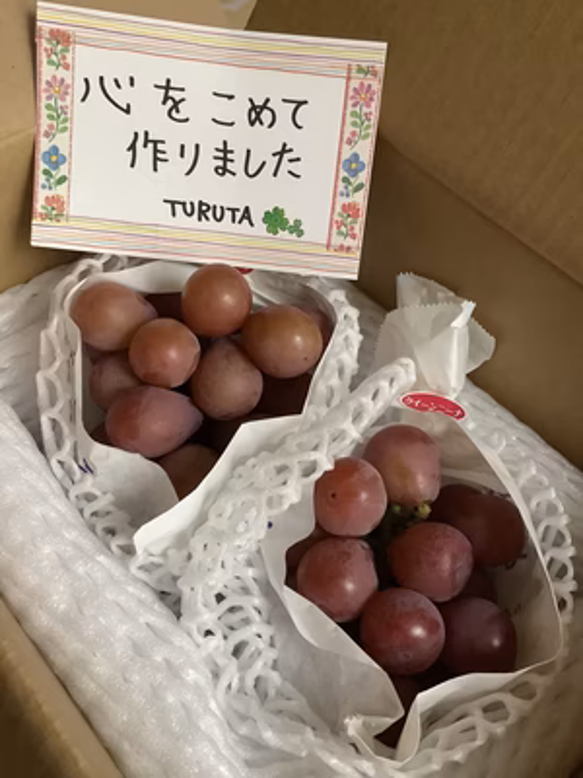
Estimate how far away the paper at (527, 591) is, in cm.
29.4
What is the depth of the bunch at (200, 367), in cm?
32.8
